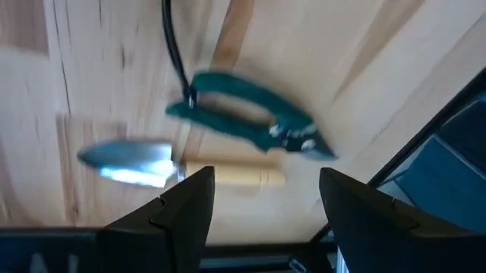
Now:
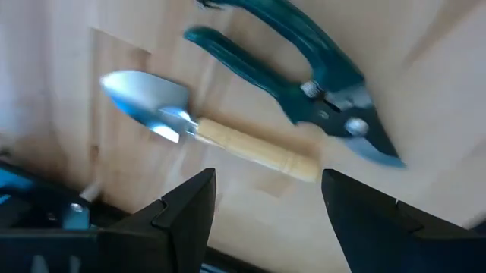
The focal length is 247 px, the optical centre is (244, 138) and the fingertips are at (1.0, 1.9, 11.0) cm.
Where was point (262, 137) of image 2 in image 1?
[239, 164]
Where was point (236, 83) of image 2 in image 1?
[211, 133]
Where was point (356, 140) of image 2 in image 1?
[308, 151]
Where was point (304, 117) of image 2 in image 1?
[271, 148]
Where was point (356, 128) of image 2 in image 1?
[309, 144]
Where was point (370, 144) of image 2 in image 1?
[317, 151]
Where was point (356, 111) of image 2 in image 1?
[308, 135]
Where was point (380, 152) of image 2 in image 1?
[322, 154]
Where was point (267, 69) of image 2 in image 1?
[240, 121]
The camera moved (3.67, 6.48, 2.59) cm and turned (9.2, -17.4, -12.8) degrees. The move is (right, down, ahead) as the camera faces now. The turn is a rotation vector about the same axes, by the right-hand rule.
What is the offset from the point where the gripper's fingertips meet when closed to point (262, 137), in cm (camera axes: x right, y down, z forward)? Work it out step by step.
Same point in image 1: (239, 164)
Lens distortion: small
With the camera's turn undone = (239, 164) rotated by (-9.2, 17.4, 12.8) degrees = (306, 214)
Parallax in y = 214 - 137 = 77 px
Pixels from centre = 214 - 138 = 76 px
Depth = (focal length × move down - pixels from centre × move ahead) / parallax = (247 × 6.48 - 76 × 2.59) / 77 = (1600.56 - 196.84) / 77 = 1403.72 / 77 = 18.2 cm
Right of the camera = (x - centre x) × depth / focal length = (262 - 244) × 18.2 / 247 = 1.3 cm
Down from the camera = (y - centre y) × depth / focal length = (137 - 138) × 18.2 / 247 = -0.1 cm
From the fingertips = (right, down, depth) - fingertips = (1.3, -0.1, 18.2) - (1.0, 1.9, 11.0) = (0.3, -2.0, 7.2) cm
Would the fingertips close on that exact spot? no
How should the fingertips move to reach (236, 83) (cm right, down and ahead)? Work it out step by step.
Same point in image 1: (211, 133)
Lens distortion: small
With the camera's turn undone = (211, 133) rotated by (-9.2, 17.4, 12.8) degrees = (284, 174)
Parallax in y = 174 - 83 = 91 px
Pixels from centre = 174 - 138 = 36 px
Depth = (focal length × move down - pixels from centre × move ahead) / parallax = (247 × 6.48 - 36 × 2.59) / 91 = (1600.56 - 93.24) / 91 = 1507.32 / 91 = 16.6 cm
Right of the camera = (x - centre x) × depth / focal length = (236 - 244) × 16.6 / 247 = -0.5 cm
Down from the camera = (y - centre y) × depth / focal length = (83 - 138) × 16.6 / 247 = -3.7 cm
From the fingertips = (right, down, depth) - fingertips = (-0.5, -3.7, 16.6) - (1.0, 1.9, 11.0) = (-1.5, -5.6, 5.6) cm
Would the fingertips close on that exact spot? no
